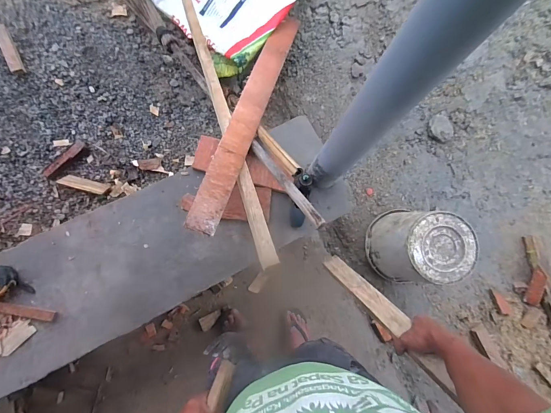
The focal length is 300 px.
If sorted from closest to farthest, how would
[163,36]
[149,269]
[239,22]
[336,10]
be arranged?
[149,269], [163,36], [239,22], [336,10]

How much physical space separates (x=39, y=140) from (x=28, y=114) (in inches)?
4.77

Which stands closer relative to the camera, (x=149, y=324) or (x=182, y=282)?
(x=182, y=282)

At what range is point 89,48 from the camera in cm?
125.2

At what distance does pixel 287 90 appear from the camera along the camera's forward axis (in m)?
1.400

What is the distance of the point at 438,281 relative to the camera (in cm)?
106.1

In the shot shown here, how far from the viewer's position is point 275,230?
2.852ft

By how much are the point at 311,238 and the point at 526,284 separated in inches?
39.68

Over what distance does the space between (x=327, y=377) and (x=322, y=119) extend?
1.204 metres

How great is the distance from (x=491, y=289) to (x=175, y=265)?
4.733 ft

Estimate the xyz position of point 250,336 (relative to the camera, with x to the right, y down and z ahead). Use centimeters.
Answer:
(-10.9, 54.2, 124.1)

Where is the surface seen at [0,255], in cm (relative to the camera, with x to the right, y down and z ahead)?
(-75.7, 13.5, 78.5)

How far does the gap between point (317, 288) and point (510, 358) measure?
0.921m

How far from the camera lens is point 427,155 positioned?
1457 millimetres

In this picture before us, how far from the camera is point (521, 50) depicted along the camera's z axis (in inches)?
63.58

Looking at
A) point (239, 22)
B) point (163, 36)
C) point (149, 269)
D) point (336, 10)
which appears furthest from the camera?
point (336, 10)

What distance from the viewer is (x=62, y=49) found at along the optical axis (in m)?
1.223

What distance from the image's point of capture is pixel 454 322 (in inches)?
54.27

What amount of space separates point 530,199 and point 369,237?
889 mm

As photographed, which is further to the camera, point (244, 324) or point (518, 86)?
point (518, 86)

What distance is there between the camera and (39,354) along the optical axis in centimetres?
72.1

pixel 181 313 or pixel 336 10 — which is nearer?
pixel 181 313

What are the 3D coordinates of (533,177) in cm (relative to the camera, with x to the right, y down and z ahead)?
(127.5, -14.2, 157.3)
